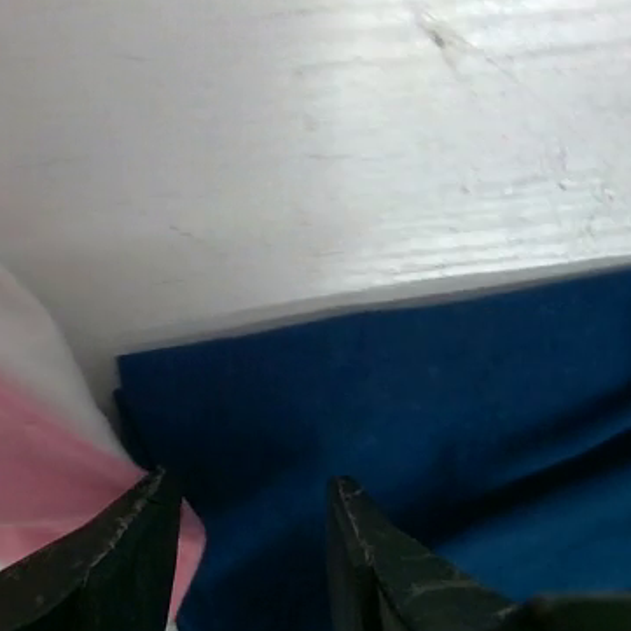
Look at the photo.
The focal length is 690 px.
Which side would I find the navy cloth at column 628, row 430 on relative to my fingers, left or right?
For the navy cloth at column 628, row 430, it's right.
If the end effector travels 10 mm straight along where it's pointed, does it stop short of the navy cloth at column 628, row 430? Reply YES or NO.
YES
